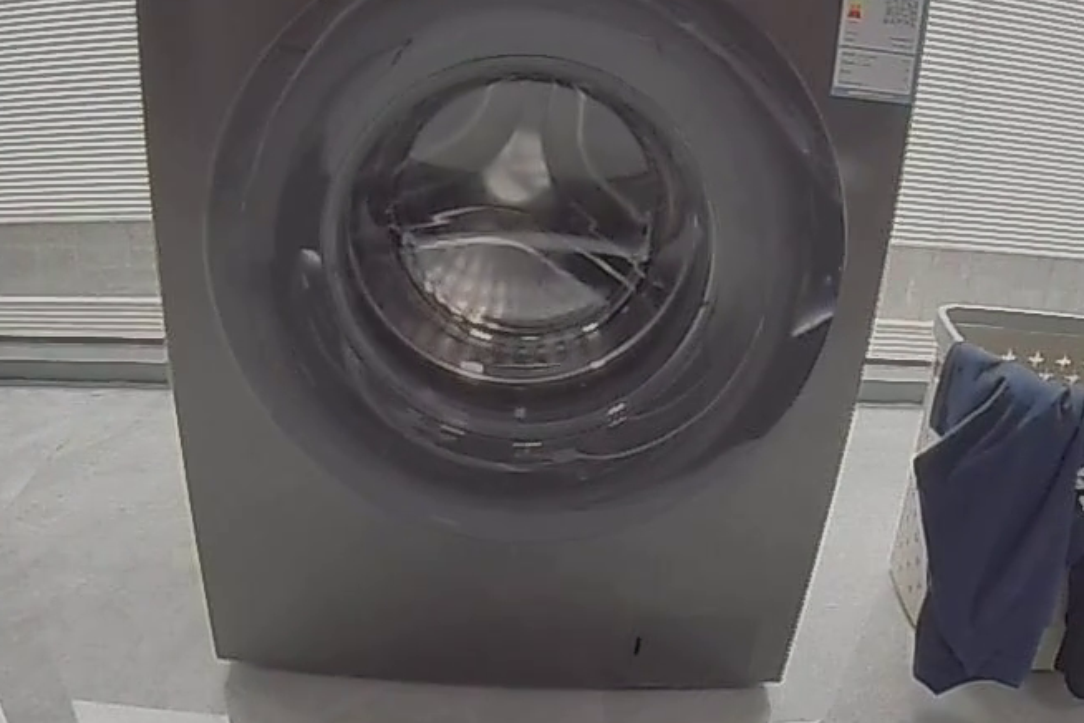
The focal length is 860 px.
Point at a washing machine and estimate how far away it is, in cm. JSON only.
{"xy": [531, 55], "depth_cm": 58.1}
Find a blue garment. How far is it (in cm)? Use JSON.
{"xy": [1016, 461], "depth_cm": 71.6}
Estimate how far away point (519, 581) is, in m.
0.795
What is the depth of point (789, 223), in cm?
64.0
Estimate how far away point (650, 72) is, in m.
0.585
